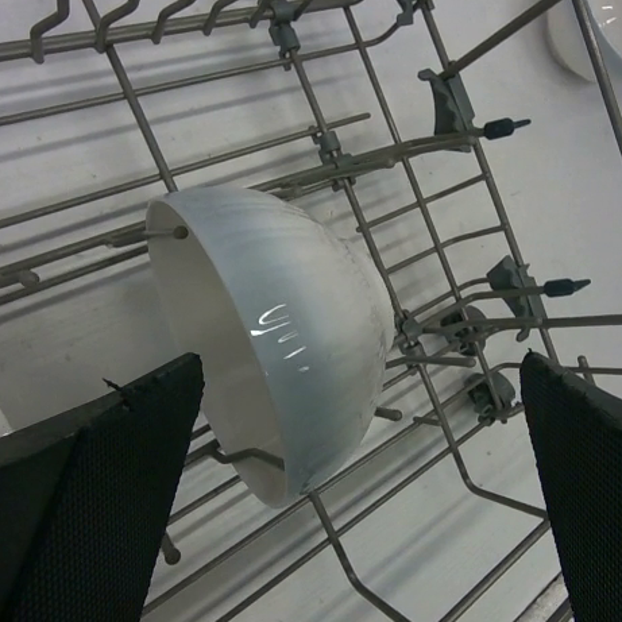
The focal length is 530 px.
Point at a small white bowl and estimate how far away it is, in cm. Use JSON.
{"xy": [284, 311], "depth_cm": 14.9}
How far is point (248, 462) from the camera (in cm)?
22.2
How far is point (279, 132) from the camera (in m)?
0.31
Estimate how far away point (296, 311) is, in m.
0.15
